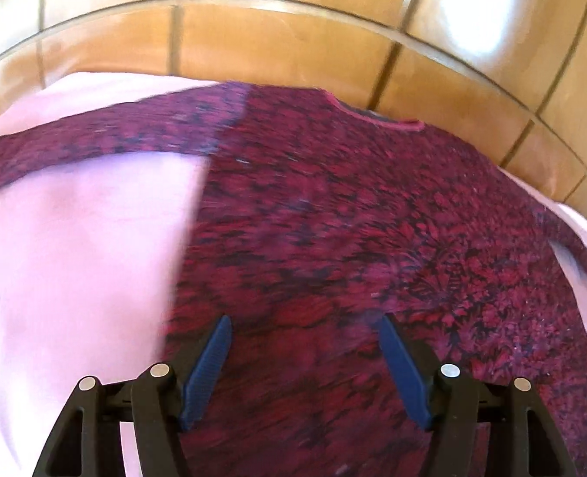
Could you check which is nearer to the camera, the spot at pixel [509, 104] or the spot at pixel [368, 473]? spot at pixel [368, 473]
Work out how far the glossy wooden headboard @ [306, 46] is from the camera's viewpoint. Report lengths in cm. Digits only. 43.2
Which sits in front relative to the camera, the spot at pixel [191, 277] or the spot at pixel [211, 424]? spot at pixel [211, 424]
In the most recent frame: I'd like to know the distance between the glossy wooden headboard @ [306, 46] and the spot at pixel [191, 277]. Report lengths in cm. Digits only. 49.2
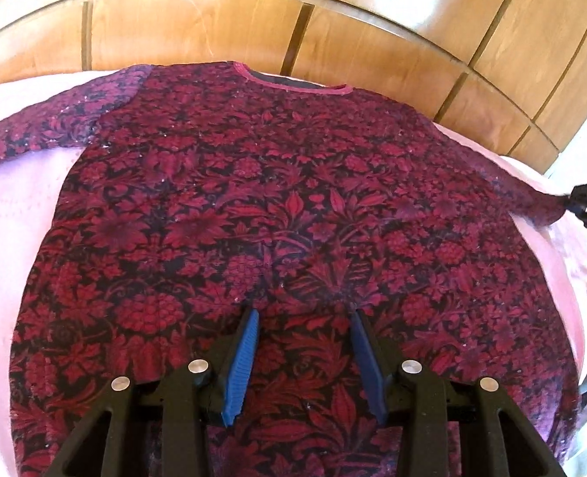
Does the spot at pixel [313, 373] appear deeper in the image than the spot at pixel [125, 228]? no
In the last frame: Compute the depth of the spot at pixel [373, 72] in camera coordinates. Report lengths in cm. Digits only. 49.7
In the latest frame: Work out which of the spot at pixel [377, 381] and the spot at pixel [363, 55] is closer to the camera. spot at pixel [377, 381]
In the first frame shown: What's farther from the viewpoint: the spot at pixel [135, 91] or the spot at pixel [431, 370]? spot at pixel [135, 91]
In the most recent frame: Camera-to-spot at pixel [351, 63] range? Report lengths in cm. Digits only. 47.9
